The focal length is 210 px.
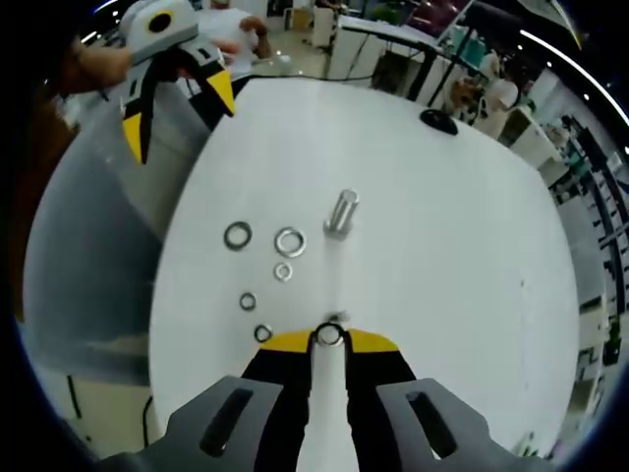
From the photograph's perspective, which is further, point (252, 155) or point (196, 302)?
point (252, 155)

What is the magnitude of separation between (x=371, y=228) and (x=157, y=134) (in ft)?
1.150

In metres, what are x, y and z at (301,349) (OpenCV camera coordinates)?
(-0.009, 0.048, 0.083)

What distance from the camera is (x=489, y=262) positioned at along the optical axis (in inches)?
10.27

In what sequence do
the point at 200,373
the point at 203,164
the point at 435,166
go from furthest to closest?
the point at 435,166, the point at 203,164, the point at 200,373

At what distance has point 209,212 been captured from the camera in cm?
23.2

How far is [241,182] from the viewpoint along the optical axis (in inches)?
10.03

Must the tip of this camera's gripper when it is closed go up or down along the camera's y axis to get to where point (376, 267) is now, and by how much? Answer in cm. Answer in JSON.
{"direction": "up", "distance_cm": 3.0}

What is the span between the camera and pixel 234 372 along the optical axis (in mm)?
167

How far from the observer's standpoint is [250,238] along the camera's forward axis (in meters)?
0.226

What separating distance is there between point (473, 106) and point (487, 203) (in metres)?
1.918

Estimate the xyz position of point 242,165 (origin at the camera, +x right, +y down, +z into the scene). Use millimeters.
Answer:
(-113, -105, 266)

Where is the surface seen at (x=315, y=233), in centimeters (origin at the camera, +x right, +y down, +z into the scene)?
(-0.7, -0.8, 23.9)

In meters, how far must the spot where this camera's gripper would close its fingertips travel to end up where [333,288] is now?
0.092

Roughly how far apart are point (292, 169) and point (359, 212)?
0.108 metres

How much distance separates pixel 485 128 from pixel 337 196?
2.218 meters

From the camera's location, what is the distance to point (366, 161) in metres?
0.298

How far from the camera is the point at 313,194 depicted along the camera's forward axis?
0.854 ft

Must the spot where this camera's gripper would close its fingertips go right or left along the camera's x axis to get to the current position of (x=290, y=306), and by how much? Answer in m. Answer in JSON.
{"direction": "left", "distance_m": 0.036}

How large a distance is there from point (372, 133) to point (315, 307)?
30.6 centimetres

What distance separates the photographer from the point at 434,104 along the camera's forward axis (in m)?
1.538

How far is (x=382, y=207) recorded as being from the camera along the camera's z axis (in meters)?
0.267

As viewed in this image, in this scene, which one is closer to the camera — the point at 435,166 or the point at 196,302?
the point at 196,302

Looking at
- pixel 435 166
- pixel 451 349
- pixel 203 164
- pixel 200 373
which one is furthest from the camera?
pixel 435 166

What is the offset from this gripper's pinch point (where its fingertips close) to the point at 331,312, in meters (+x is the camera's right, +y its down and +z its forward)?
(0.006, 0.013, 0.081)

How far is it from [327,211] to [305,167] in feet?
0.252

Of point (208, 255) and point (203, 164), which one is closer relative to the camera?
point (208, 255)
